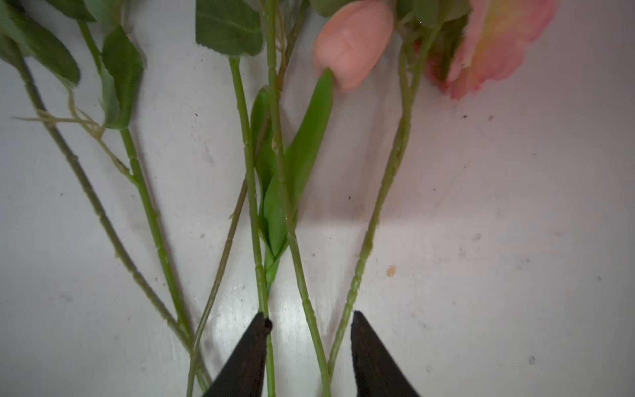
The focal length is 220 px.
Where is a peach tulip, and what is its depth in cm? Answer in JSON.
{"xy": [351, 43], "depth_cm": 11.5}
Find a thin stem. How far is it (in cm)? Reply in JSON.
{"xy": [292, 235], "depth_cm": 14.3}
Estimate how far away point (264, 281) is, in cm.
15.3
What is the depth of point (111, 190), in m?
0.148
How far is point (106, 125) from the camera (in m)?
0.130
